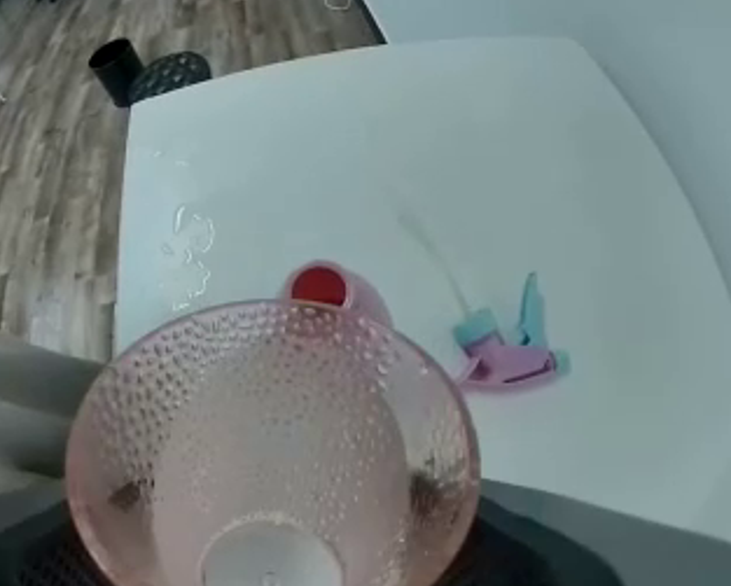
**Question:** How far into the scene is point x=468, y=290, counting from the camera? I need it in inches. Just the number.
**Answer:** 12

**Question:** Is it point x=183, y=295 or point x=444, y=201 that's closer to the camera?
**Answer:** point x=183, y=295

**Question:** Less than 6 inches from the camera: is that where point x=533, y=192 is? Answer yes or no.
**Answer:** no

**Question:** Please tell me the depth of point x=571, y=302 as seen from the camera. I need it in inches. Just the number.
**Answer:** 12

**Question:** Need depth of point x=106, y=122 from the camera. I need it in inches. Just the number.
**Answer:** 53

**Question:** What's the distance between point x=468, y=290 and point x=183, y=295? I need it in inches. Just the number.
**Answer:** 9

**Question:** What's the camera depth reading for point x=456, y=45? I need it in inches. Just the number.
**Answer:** 16

